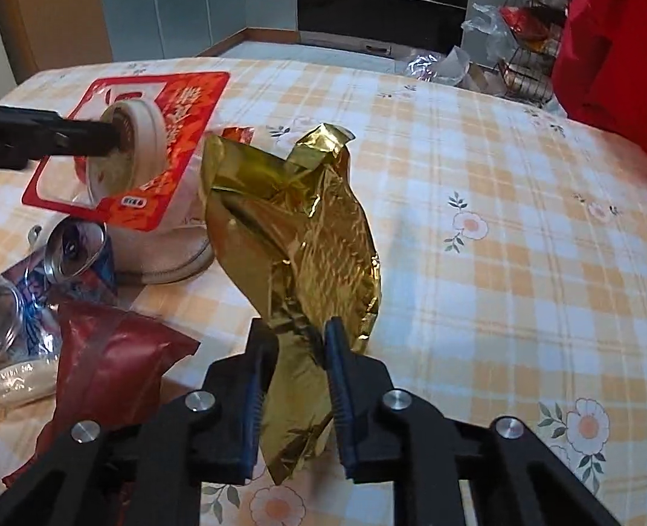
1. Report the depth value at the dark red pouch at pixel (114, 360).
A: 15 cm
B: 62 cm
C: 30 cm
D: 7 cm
A
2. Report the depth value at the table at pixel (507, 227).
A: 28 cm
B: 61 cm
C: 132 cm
A
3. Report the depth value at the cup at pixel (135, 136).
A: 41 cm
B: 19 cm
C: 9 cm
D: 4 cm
B
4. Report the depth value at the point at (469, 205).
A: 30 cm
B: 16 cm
A
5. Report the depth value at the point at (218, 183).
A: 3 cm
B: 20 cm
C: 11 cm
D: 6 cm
C
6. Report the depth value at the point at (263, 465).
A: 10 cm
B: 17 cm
B
